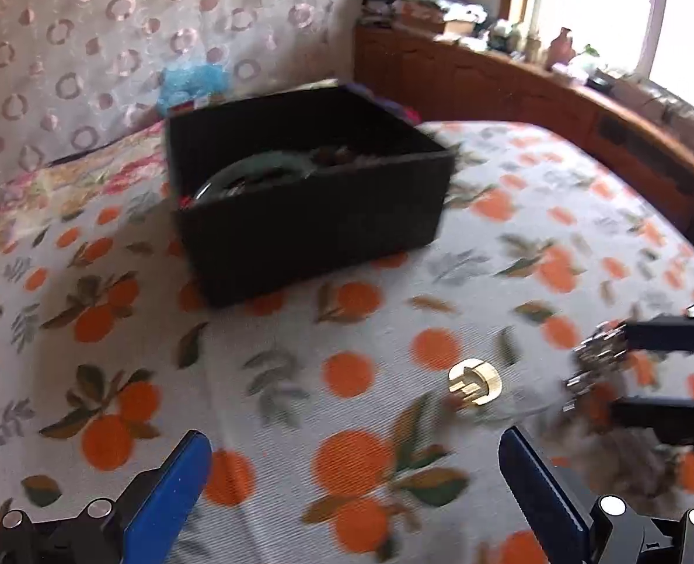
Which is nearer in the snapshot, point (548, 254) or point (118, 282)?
point (118, 282)

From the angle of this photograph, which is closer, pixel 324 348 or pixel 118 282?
pixel 324 348

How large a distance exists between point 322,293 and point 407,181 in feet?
0.212

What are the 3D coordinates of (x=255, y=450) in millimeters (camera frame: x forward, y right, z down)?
(115, -33, 59)

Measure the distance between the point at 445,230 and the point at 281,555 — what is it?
7.26 inches

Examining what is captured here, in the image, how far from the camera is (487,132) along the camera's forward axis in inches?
13.13

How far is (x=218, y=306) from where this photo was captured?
6.15 inches

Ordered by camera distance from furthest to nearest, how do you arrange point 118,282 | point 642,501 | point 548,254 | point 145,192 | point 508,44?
point 508,44 > point 145,192 > point 548,254 > point 118,282 > point 642,501

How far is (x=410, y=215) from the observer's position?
0.172 metres

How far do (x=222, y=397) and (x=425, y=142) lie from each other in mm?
154

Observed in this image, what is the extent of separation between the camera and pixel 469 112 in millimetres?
1430

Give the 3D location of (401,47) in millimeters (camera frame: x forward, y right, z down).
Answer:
(1601, 271, -1258)

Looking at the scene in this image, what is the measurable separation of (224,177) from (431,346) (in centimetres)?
15.2

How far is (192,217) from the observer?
11.9cm

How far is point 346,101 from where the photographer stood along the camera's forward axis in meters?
0.230

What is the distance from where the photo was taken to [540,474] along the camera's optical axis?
0.073 metres

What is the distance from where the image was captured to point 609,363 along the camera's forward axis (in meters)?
0.136

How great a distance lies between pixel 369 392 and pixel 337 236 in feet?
0.227

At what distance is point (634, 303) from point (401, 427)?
17.8 cm

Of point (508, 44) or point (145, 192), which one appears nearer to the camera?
point (145, 192)

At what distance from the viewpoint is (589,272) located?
0.192 m

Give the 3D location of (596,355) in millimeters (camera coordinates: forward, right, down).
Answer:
(138, 118, 31)

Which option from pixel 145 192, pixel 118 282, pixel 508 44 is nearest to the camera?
pixel 118 282
